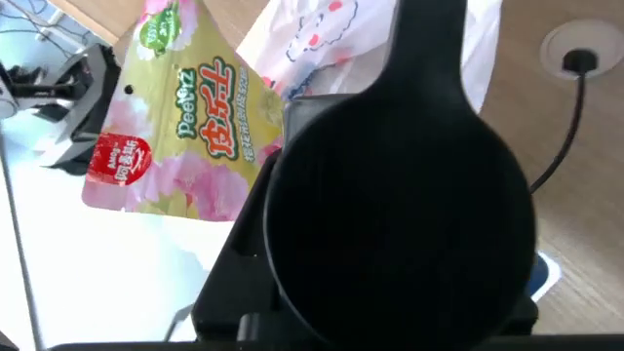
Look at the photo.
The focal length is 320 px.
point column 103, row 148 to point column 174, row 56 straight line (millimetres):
81
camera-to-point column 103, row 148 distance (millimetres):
217
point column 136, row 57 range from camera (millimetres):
233
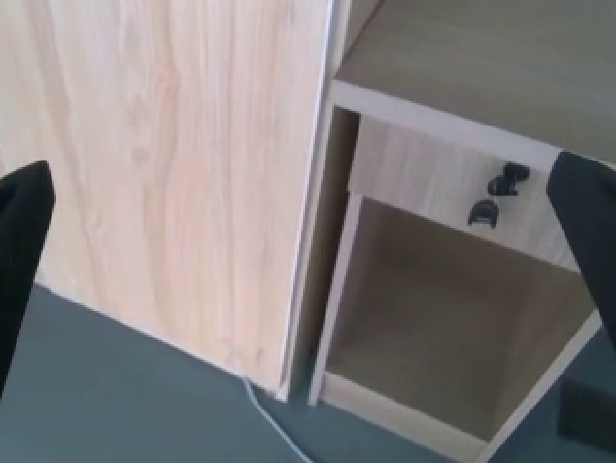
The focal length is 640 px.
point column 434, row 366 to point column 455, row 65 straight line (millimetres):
539
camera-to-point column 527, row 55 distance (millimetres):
577
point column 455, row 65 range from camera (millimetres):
561
